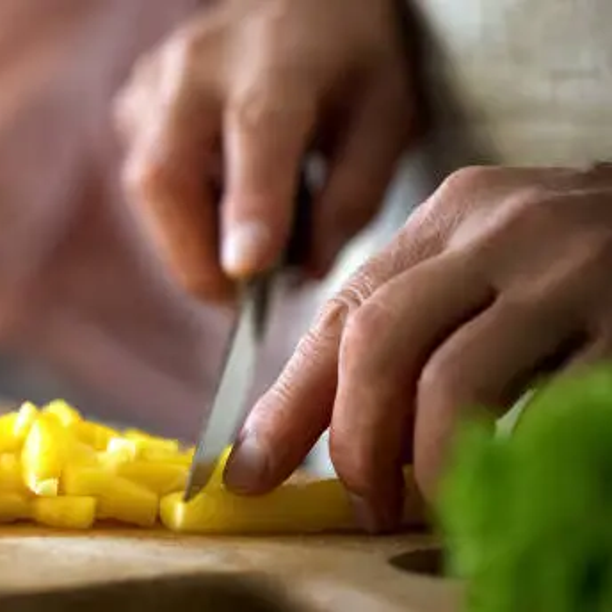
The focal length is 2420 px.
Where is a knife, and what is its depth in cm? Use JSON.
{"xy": [244, 349], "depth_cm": 76.0}
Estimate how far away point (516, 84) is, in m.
0.79
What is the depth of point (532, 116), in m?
0.79
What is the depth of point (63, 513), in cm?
69.8
